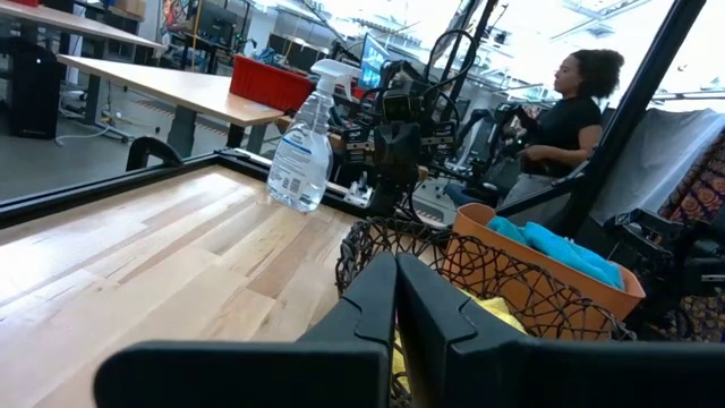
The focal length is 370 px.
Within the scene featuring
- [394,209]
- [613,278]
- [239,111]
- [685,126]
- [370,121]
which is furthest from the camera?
[685,126]

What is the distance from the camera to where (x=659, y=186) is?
2.71m

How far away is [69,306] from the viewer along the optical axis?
308mm

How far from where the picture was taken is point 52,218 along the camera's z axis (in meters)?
0.41

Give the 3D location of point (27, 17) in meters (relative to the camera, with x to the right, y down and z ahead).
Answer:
(-1.946, -1.092, 2.102)

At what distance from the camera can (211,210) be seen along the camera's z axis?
0.56 meters

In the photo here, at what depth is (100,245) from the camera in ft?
1.30

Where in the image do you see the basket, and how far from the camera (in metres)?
[477, 274], 0.530 metres

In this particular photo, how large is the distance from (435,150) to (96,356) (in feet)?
1.64

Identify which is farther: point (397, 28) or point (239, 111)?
point (397, 28)

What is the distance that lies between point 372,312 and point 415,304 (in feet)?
0.05

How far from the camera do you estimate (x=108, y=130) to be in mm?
3089

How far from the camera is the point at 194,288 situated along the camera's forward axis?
1.255 feet

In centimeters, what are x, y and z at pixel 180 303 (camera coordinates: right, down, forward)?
(-18.0, 9.4, 35.6)

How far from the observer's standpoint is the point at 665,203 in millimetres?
2548

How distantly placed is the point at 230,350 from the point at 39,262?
428mm

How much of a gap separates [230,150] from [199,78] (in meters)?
1.51

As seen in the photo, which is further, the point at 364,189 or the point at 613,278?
the point at 364,189
